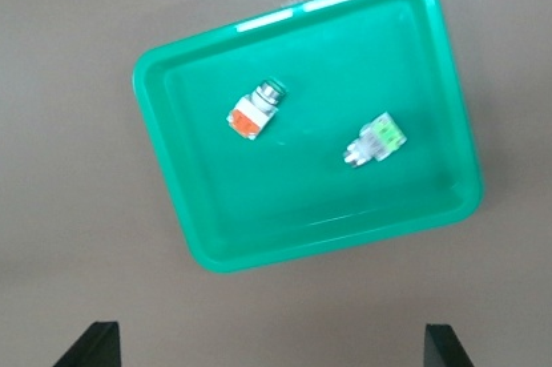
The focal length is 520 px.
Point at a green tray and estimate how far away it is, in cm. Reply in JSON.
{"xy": [358, 53], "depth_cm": 54.7}
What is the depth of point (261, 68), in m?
0.563
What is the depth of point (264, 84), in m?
0.552
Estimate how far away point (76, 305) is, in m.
0.658
